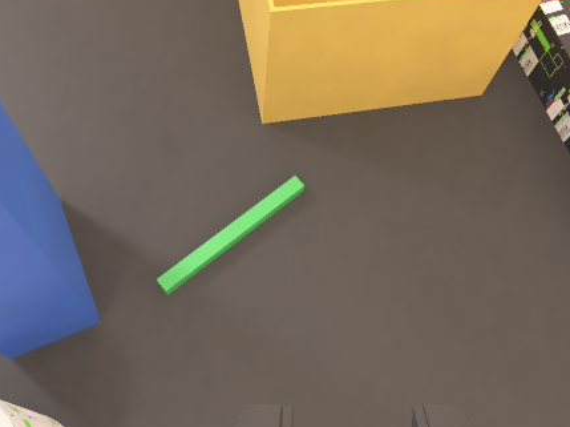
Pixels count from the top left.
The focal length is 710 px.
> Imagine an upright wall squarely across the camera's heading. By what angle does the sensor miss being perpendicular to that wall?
around 20°
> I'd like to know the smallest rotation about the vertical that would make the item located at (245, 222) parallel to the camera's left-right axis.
around 40°
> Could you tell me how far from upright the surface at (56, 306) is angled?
around 0°
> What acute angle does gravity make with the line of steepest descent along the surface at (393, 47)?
around 0°
